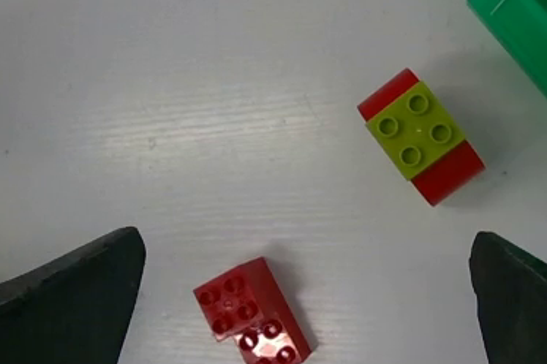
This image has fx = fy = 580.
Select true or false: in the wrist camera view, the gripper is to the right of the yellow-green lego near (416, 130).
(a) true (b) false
(b)
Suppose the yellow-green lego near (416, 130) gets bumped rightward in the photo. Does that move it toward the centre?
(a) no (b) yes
(a)
